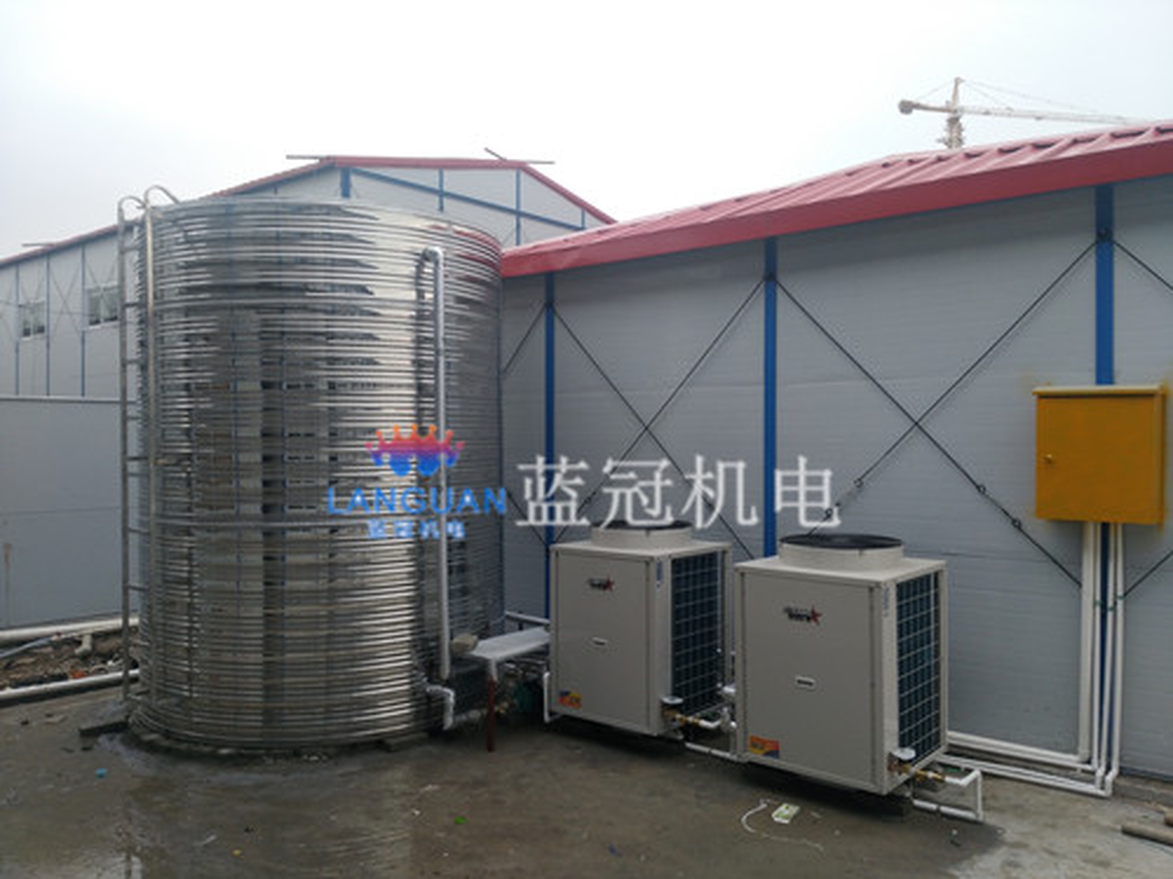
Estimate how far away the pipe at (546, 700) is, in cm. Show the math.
Edges: (545, 670), (548, 724)
Actual size ≈ 30.9 cm
Apparent size = sqrt((548 - 545)^2 + (724 - 670)^2) = 54 px
Focal length ≈ 950 px
Depth = focal length * actual size / apparent size = 950 * 30.9 / 54 = 543.6 cm
